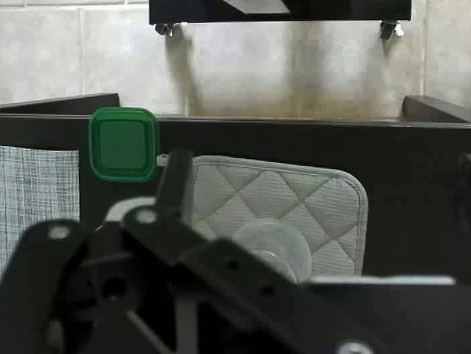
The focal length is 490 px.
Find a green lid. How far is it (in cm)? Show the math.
Location: (123, 126)
Edge pixels: (124, 108), (124, 181)
Apparent size = 181 − 108 = 73 px
Real size ≈ 9.0 cm
Depth = focal length × real size ÷ apparent size = 490 × 9.0 ÷ 73 = 60.4 cm
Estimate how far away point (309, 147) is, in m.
0.540
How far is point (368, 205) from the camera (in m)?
0.536
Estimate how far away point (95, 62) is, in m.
1.376
